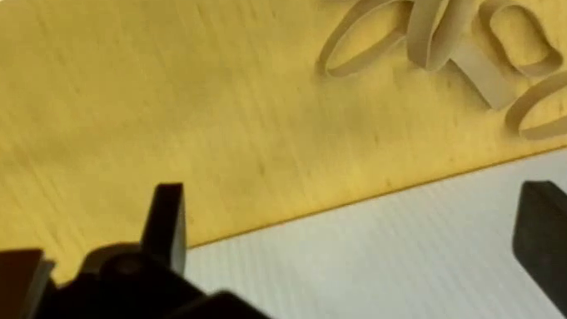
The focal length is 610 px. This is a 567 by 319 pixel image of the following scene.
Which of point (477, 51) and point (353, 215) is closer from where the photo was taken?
point (477, 51)

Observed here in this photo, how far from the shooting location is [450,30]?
30.6 cm

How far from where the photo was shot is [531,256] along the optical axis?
0.158m

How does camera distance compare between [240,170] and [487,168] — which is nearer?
[240,170]

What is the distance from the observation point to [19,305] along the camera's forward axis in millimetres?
98

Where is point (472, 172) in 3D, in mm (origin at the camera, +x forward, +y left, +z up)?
(363, -109, -7)

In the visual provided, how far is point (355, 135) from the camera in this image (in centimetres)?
33.1

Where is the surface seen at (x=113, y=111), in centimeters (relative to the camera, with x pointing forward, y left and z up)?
(29.8, 8.5, 2.4)

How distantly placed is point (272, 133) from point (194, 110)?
0.044m

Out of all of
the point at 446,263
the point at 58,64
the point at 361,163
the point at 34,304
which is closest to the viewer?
the point at 34,304

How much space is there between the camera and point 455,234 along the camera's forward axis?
32.5 centimetres

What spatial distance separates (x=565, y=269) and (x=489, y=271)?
0.165 meters

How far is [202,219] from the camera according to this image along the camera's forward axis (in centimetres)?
34.4

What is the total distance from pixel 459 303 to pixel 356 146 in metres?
0.096

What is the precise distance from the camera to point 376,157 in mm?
341

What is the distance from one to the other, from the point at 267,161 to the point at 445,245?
101 millimetres

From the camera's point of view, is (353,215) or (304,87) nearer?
(304,87)

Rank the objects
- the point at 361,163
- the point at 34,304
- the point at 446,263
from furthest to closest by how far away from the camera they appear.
the point at 361,163
the point at 446,263
the point at 34,304

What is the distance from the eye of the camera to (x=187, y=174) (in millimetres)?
326

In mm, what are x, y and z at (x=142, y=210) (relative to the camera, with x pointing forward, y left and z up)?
(333, 78, -28)

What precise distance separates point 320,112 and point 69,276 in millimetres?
173

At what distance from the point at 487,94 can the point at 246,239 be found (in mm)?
154

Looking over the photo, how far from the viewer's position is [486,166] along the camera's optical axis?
0.360 metres
